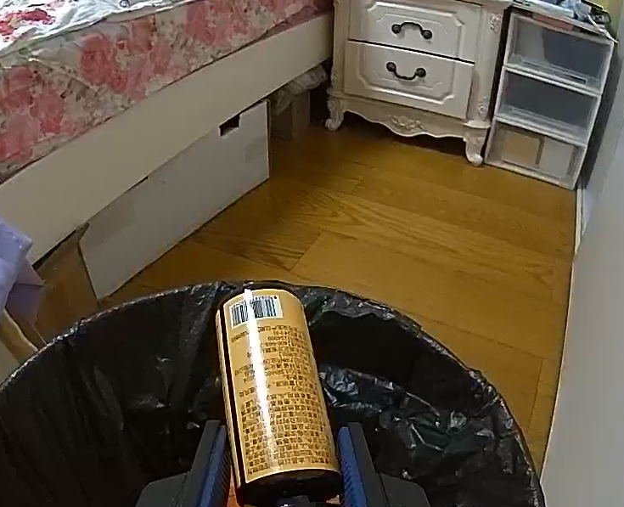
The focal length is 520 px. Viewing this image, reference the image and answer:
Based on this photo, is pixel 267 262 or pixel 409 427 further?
pixel 267 262

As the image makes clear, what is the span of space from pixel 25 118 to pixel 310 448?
0.790 metres

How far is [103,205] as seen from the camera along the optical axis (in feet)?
3.101

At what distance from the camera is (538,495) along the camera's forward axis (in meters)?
0.191

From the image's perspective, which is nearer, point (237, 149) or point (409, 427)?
point (409, 427)

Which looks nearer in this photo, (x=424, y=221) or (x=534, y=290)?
(x=534, y=290)

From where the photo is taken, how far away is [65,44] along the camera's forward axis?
73.1 centimetres

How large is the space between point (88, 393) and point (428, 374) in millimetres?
184

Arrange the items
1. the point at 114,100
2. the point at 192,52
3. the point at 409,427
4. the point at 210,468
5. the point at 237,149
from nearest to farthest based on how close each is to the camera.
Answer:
the point at 210,468, the point at 409,427, the point at 114,100, the point at 192,52, the point at 237,149

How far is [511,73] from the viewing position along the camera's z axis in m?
1.460

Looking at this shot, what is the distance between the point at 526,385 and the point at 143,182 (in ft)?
2.896

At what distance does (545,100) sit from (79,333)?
1556 millimetres

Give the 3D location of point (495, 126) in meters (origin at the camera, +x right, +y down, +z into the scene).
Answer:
(0.582, -0.413, 1.568)

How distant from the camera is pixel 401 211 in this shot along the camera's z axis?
4.557ft

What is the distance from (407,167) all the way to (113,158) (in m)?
0.933

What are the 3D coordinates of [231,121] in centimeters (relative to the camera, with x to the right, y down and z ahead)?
(-19.9, -33.4, 128.6)

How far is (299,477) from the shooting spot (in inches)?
3.88

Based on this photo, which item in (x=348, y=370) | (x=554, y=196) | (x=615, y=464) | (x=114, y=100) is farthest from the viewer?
(x=554, y=196)

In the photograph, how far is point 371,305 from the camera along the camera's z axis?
0.280 m

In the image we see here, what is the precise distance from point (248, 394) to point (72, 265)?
946 millimetres

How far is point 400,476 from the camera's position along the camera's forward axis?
9.66 inches

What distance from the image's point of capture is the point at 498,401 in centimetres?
22.7

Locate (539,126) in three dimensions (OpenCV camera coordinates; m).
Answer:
(0.707, -0.406, 1.499)
